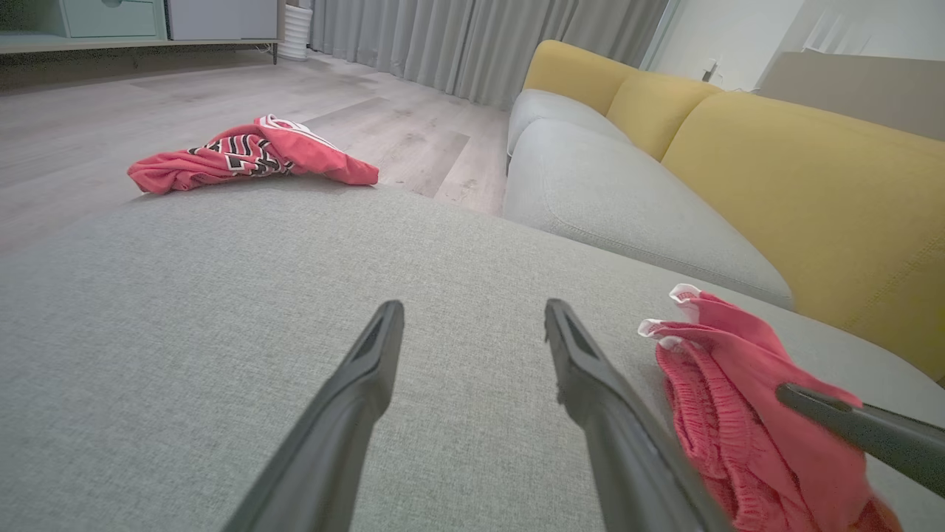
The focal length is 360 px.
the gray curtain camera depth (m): 3.25
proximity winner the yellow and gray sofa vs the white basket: yellow and gray sofa
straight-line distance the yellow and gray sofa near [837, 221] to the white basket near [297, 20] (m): 3.31
